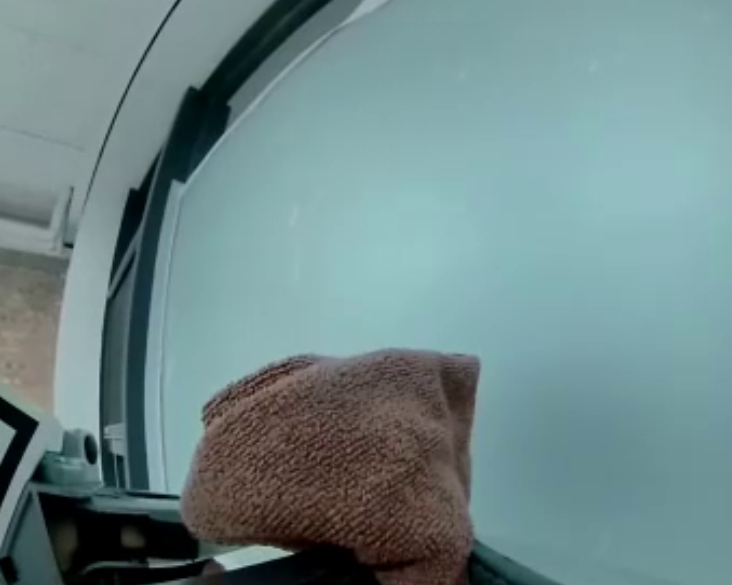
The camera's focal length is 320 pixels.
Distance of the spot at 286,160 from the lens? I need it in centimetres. 69.6 cm or so.
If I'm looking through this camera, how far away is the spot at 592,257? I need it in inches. The spot at 592,257 sits about 10.4 in away.
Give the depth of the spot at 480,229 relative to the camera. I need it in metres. About 0.352 m.
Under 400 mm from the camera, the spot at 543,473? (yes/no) Yes
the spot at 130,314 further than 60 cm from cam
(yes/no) Yes
